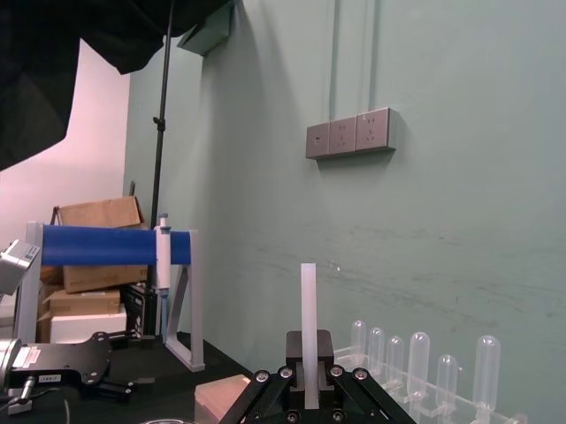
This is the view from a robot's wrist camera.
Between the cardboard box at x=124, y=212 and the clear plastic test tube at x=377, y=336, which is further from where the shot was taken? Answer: cardboard box
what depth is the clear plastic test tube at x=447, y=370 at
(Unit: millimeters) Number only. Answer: 253
